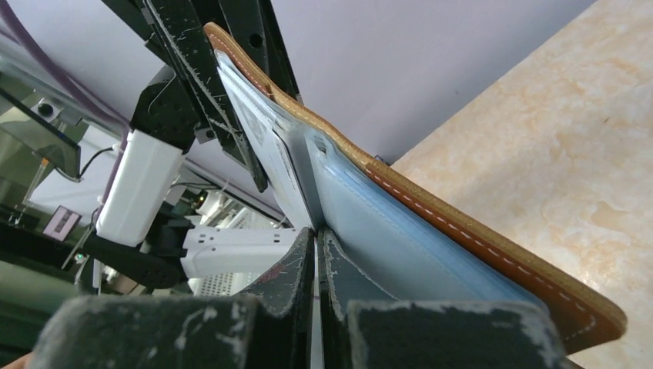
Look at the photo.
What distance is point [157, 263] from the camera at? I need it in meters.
Approximately 0.431 m.
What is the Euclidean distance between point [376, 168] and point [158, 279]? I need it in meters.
Approximately 0.442 m.
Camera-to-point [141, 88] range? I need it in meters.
Approximately 0.634 m.
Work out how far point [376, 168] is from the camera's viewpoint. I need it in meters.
Approximately 0.094 m.
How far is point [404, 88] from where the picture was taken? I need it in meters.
Approximately 0.664 m.
